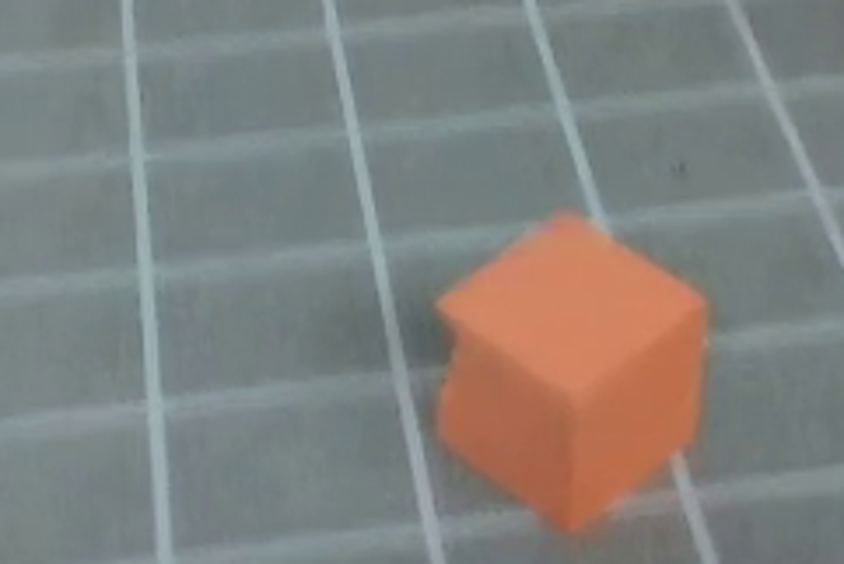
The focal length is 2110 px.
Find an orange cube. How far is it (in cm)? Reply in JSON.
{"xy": [579, 345], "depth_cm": 38.1}
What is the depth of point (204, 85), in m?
0.503
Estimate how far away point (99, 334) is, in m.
0.437
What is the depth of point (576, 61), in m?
0.511
